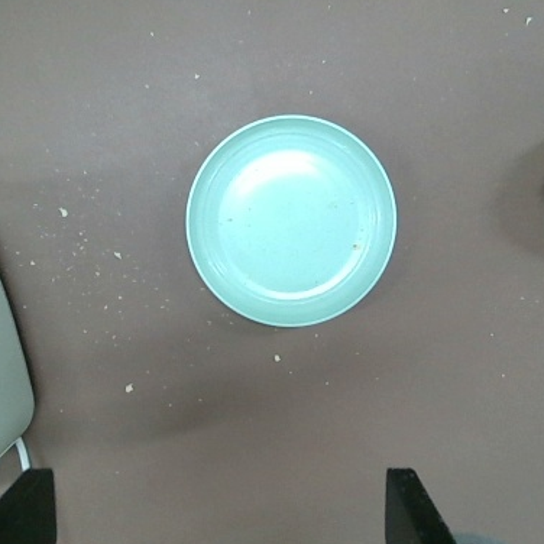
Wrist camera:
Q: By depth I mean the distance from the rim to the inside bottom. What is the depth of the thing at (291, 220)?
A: 1.5 cm
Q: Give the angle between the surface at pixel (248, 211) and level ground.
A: 1°
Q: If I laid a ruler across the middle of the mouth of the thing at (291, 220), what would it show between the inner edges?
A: 18.5 cm
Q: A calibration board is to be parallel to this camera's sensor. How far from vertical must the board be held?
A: 81°
